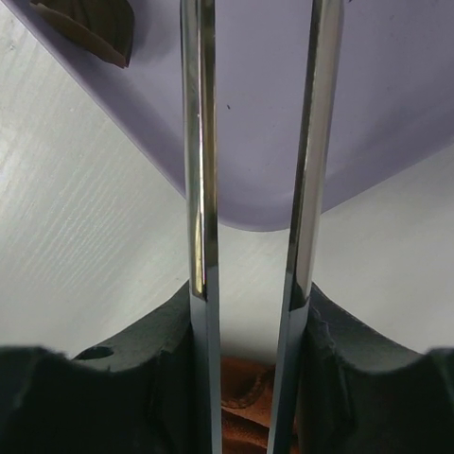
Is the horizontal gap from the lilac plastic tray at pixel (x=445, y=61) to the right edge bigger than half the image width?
no
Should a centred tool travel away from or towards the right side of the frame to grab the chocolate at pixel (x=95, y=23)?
away from
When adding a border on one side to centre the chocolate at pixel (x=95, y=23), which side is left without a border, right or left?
right
